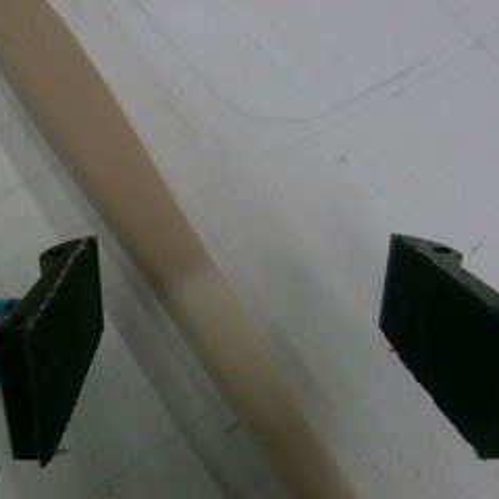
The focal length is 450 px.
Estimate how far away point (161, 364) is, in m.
0.113
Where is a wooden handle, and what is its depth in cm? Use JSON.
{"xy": [53, 77], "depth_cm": 13.4}
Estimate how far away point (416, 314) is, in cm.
8.5
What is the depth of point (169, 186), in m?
0.130
